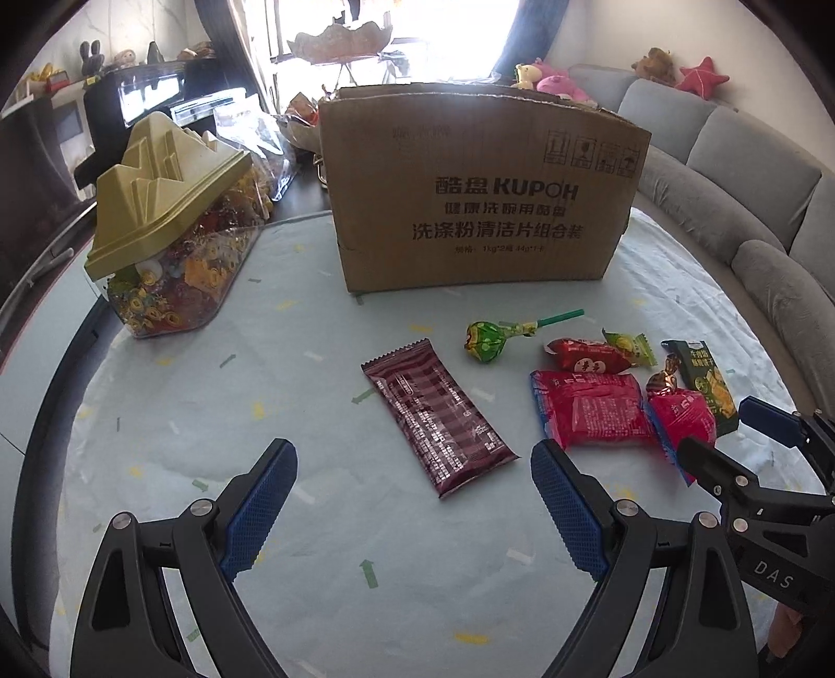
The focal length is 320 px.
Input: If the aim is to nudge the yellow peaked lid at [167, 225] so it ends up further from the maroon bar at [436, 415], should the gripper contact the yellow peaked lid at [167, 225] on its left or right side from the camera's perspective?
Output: right
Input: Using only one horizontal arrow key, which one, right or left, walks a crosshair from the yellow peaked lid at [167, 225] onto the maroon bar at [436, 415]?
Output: right
